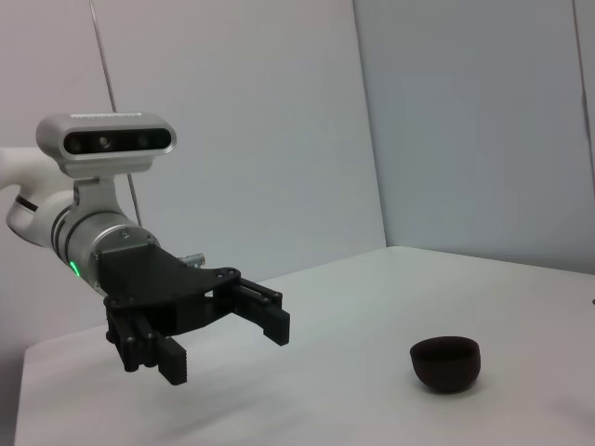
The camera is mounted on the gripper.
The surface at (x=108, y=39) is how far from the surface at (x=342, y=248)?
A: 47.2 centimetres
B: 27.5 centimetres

A: 47.2 centimetres

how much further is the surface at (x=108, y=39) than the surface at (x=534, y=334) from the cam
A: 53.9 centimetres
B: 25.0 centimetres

B: 25.0 centimetres

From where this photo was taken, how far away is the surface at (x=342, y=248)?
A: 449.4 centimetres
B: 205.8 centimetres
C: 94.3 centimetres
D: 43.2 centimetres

C: 94.3 centimetres

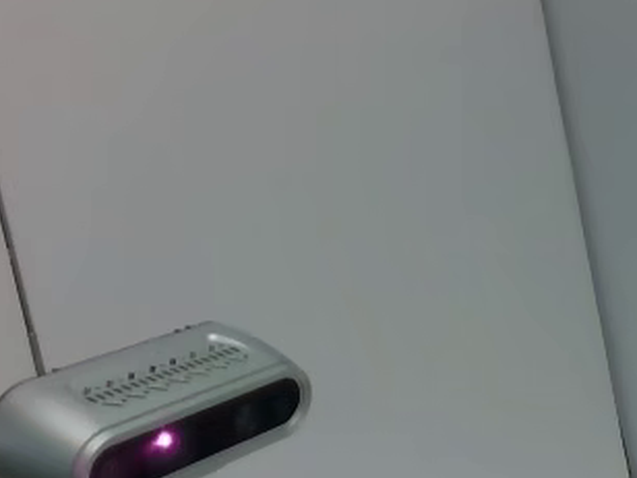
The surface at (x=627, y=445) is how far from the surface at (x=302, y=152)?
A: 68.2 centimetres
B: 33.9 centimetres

B: 33.9 centimetres

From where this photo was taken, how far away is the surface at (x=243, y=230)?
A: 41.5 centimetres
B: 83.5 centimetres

B: 83.5 centimetres

